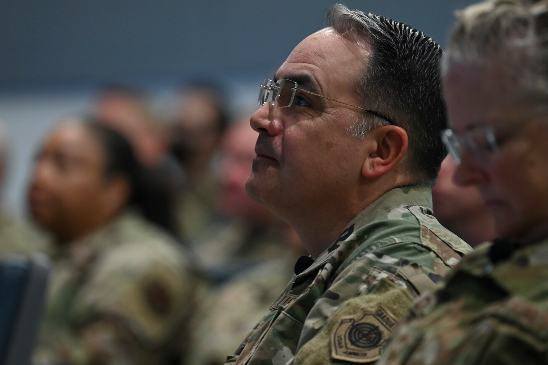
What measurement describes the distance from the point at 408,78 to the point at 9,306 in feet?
5.11

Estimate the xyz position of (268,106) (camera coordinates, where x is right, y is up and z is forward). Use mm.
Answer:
(-11, 139, 3734)

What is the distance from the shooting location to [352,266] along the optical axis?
123 inches

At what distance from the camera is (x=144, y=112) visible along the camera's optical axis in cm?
1277

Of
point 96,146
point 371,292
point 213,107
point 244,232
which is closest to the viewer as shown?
point 371,292

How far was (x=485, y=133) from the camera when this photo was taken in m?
2.43

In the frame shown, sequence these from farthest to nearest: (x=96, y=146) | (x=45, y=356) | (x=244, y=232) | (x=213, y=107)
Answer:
1. (x=213, y=107)
2. (x=244, y=232)
3. (x=96, y=146)
4. (x=45, y=356)

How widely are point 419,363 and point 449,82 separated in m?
0.36

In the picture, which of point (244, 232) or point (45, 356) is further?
point (244, 232)

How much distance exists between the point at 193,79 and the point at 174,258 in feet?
20.3

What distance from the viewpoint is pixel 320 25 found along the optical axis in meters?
3.99

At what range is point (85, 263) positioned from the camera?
7.62 m

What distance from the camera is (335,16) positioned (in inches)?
150

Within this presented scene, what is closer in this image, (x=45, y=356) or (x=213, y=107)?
(x=45, y=356)

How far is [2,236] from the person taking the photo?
941cm

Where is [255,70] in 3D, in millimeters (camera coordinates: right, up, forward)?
(-120, 727, 13227)

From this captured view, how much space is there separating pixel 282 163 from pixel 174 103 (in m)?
9.72

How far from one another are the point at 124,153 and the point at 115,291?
3.94 feet

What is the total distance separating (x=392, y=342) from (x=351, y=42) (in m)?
1.19

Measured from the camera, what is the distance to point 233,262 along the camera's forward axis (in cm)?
929

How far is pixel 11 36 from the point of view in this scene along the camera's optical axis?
14717mm

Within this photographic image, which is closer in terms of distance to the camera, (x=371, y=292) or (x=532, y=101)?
(x=532, y=101)

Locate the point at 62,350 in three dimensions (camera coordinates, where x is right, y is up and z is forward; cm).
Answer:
(-72, -57, 694)
